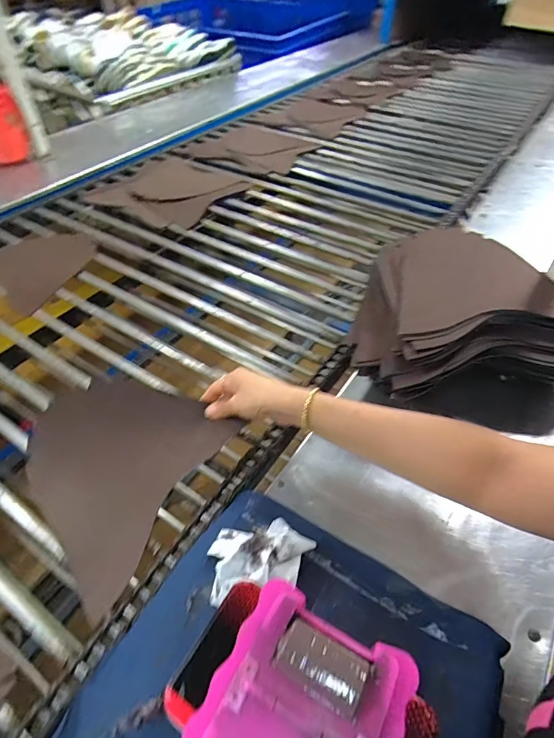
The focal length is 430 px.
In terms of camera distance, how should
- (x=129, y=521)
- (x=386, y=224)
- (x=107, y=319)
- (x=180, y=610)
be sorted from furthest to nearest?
(x=386, y=224), (x=107, y=319), (x=129, y=521), (x=180, y=610)

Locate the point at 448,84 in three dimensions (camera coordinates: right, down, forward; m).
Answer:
(0.669, -1.108, 1.654)

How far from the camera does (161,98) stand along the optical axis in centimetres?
143.3

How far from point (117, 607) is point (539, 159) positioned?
1.333 metres

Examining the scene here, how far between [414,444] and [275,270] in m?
0.514

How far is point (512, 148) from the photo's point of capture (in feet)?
3.985

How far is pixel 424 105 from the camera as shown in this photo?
1.498 meters

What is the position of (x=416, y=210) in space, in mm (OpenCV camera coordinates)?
(316, -360, 964)

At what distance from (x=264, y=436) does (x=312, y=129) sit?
3.842 ft

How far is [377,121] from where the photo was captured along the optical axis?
1.399 metres

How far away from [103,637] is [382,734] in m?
0.280

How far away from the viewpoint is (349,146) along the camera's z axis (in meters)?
1.246

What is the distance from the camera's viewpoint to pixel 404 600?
401 mm

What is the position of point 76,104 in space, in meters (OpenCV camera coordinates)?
(-0.700, -0.923, 1.481)

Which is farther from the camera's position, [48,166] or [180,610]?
[48,166]

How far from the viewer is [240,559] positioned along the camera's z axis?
0.381 meters

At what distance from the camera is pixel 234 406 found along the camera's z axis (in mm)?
487

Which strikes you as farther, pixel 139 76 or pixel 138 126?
pixel 139 76

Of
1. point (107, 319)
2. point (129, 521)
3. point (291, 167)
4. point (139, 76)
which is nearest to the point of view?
point (129, 521)

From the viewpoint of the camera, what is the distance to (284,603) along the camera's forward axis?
0.283 meters

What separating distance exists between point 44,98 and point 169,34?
1.815 ft

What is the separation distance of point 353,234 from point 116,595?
77.1 cm

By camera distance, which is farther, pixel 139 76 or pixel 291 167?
pixel 139 76
